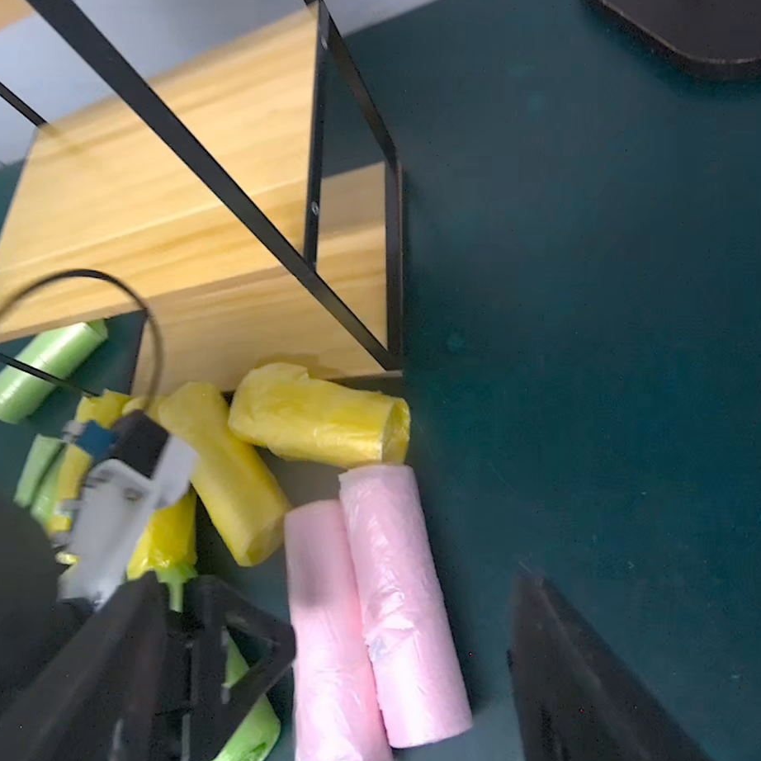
If the outermost yellow roll at (299, 416) were nudged slightly to the right from the camera's view, would the outermost yellow roll at (299, 416) and the light green roll at (62, 347) end up closer together or further apart?
further apart
With image x growing to the right, if the target is the pink roll at (425, 708) and the gripper is at the outermost yellow roll at (299, 416), is the error (target x minus gripper x) negative or positive?
positive
To crop the light green roll at (62, 347) out of this picture while leaving the pink roll at (425, 708) in, which edge, left or right, should the crop come from?
left
If y coordinates were measured upward from the bottom edge of the photo, which of the light green roll at (62, 347) or the pink roll at (425, 708) would have the smaller y?
the pink roll
